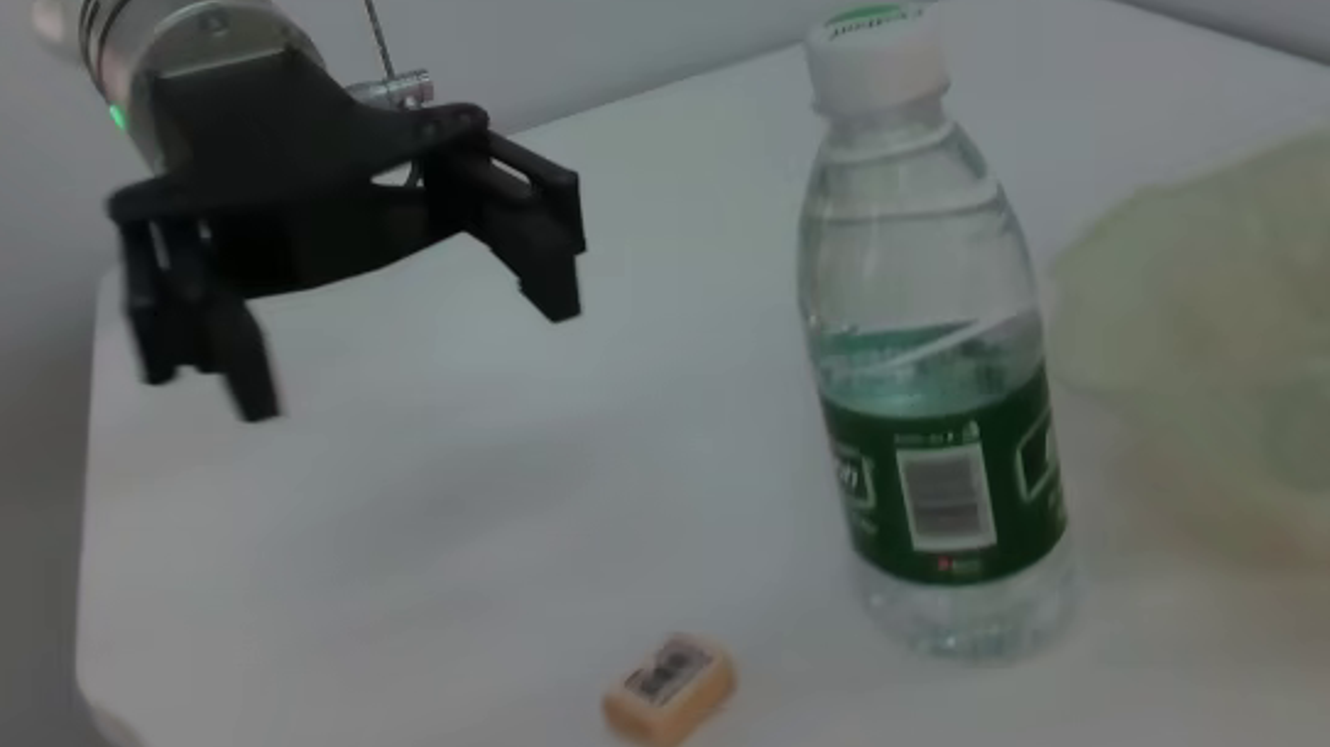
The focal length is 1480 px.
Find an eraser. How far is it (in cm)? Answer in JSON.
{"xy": [667, 689], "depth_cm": 40.5}
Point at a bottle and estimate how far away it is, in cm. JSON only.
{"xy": [939, 446], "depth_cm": 37.7}
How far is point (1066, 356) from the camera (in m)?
0.44
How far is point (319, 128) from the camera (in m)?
0.37
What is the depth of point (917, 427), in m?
0.38
